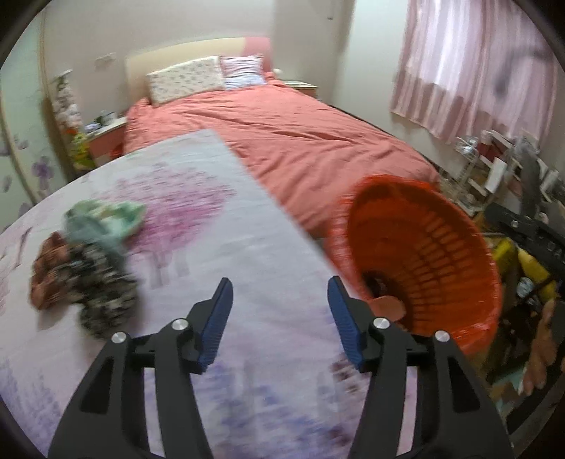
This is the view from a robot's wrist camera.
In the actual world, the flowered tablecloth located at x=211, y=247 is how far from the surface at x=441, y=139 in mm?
approx. 2321mm
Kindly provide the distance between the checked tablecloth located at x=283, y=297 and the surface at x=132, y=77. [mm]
not visible
